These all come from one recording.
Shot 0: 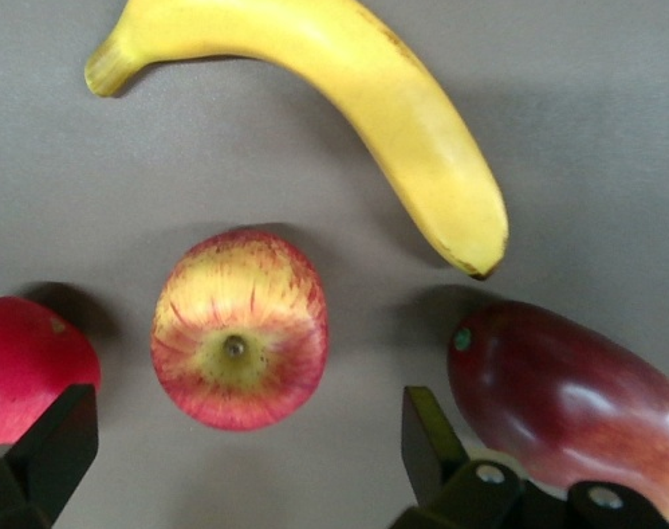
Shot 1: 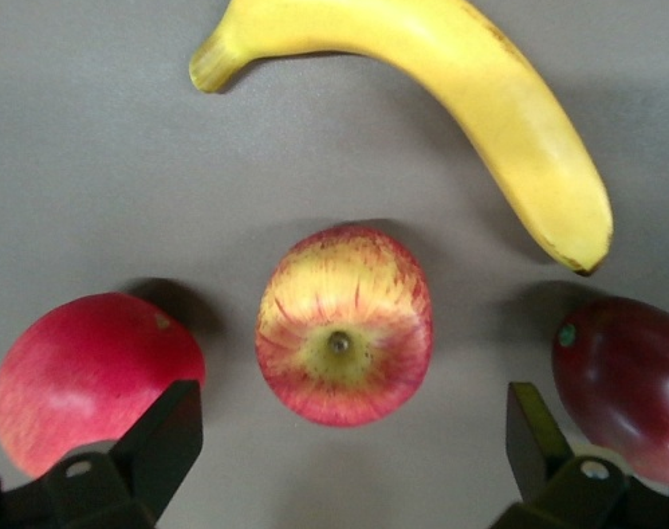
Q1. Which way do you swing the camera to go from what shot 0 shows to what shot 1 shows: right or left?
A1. left

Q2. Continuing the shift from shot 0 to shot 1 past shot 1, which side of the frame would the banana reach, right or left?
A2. right

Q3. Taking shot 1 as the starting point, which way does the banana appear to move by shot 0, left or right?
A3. left

